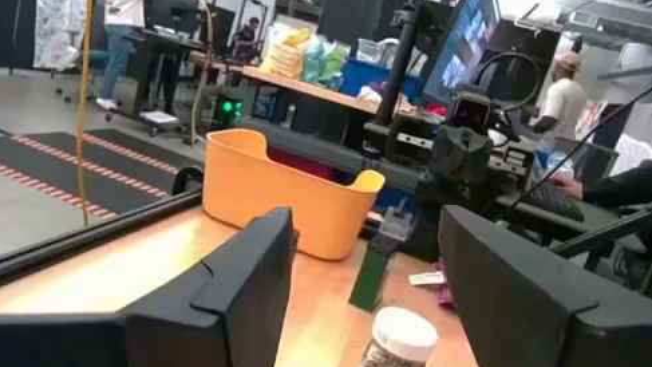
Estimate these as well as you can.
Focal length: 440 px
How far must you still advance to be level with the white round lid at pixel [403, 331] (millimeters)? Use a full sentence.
The approach depth from the fingertips to the white round lid at pixel [403, 331] is about 146 mm.
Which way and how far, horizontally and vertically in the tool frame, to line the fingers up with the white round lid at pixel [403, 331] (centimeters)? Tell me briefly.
Shift 4.6 cm right and 16.3 cm down.
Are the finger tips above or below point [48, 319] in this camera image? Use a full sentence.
In the camera image, the finger tips are above point [48, 319].
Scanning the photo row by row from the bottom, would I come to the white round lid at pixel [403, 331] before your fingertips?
Yes.
